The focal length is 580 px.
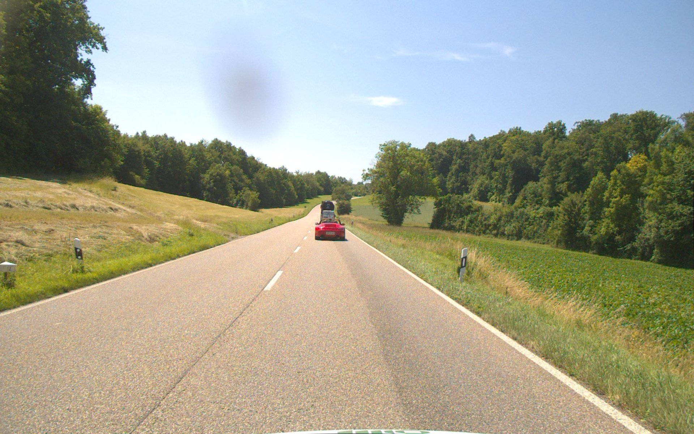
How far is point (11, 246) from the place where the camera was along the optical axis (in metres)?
15.9

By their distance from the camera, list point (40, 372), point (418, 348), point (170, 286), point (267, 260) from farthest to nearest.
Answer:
point (267, 260) > point (170, 286) > point (418, 348) > point (40, 372)

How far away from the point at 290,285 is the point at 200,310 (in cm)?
351

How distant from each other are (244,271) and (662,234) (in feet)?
254

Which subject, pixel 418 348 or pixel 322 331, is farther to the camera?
pixel 322 331

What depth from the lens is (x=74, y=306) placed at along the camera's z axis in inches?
381

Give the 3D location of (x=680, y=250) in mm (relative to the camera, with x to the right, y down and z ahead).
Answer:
(44284, 4754, 78844)

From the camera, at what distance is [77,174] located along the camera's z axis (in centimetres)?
6310

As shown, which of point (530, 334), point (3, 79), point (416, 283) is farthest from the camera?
point (3, 79)

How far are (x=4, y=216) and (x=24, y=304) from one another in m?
11.0

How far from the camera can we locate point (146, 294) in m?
11.0

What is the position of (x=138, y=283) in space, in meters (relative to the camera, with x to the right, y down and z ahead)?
(-4.75, 1.47, 12.95)

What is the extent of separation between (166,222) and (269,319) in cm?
2895

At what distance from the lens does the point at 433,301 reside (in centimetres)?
1071

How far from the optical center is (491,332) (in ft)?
25.9

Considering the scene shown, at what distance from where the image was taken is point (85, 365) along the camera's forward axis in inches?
240

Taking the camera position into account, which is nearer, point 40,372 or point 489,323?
point 40,372

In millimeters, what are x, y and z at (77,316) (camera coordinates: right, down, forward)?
(-4131, 1476, 8763)

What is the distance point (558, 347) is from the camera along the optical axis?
21.8 ft

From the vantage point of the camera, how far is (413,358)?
6447mm

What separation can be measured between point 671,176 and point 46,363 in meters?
85.3

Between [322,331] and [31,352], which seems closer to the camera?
[31,352]

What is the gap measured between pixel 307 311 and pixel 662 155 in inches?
3255
